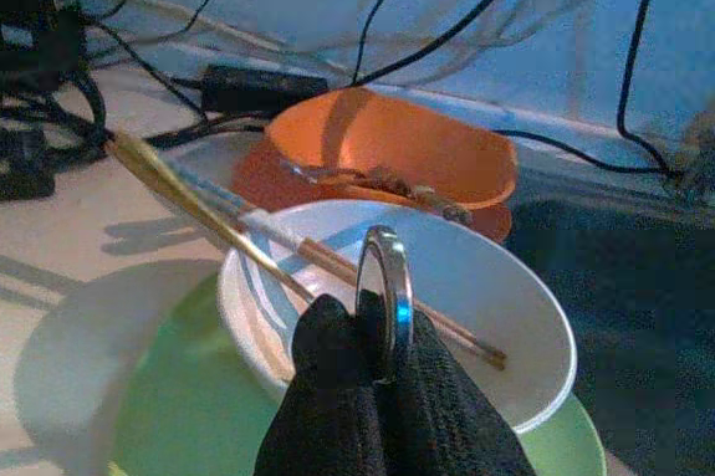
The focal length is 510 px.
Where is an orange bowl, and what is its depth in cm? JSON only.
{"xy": [359, 128], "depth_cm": 44.8}
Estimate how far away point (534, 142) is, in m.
0.56
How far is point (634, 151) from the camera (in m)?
0.55
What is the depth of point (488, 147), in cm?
41.7
